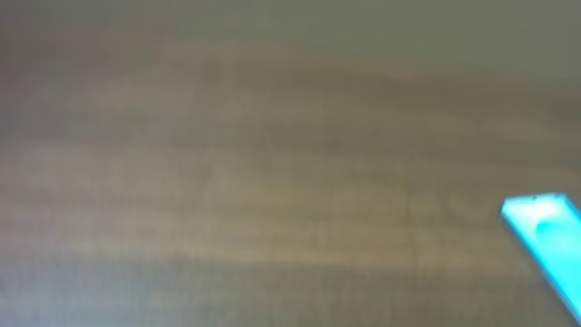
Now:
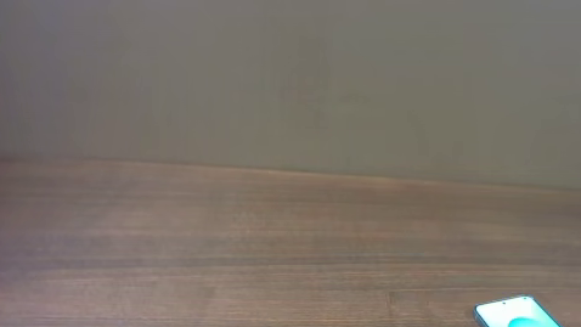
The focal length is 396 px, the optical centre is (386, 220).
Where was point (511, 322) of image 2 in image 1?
[540, 223]
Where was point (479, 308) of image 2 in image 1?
[504, 207]
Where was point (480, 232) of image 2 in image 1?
[507, 131]
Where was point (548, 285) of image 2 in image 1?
[579, 189]
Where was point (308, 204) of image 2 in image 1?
[318, 91]
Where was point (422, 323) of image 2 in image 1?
[441, 220]
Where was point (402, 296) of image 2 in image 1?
[421, 191]
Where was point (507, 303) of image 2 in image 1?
[535, 204]
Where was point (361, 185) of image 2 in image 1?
[377, 75]
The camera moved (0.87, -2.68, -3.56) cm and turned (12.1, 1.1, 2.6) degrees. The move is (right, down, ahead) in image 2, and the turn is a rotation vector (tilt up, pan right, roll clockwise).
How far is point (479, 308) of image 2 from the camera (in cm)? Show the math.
Same point in image 1: (504, 207)
Lens distortion: small
With the camera's turn undone = (504, 207) rotated by (-12.1, -1.1, -2.6) degrees = (499, 286)
Disparity in y = 286 - 308 = -22 px
Pixels from centre = 286 - 220 = 66 px
Depth = (focal length · move down - pixels from centre · move ahead) / disparity = (396 · (-2.68) - 66 · (-3.56)) / (-22) = (-1061.28 - (-234.96)) / (-22) = -826.32 / (-22) = 37.6 cm
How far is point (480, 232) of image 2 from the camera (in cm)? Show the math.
Same point in image 1: (507, 131)
Lens distortion: small
With the camera's turn undone = (507, 131) rotated by (-12.1, -1.1, -2.6) degrees = (494, 211)
Disparity in y = 211 - 232 = -21 px
Pixels from centre = 211 - 220 = -9 px
Depth = (focal length · move down - pixels from centre · move ahead) / disparity = (396 · (-2.68) - (-9) · (-3.56)) / (-21) = (-1061.28 - 32.04) / (-21) = -1093.32 / (-21) = 52.1 cm
